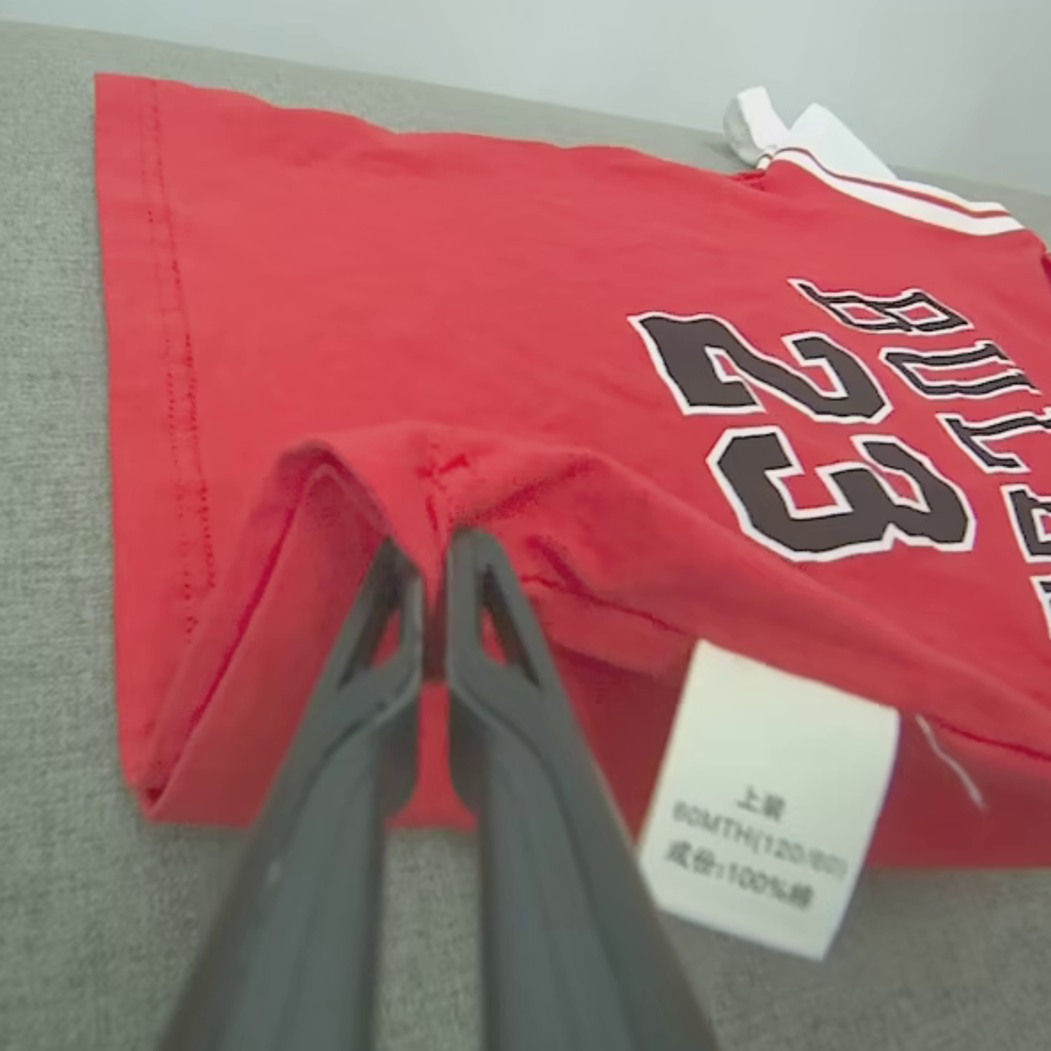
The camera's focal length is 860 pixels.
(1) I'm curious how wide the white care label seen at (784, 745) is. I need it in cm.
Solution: 2.6 cm
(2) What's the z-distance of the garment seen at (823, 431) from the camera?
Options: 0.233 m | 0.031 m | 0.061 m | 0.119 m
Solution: 0.233 m
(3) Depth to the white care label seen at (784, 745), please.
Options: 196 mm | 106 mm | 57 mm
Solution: 106 mm
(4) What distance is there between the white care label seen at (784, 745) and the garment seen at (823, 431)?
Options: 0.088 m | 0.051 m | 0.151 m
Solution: 0.151 m
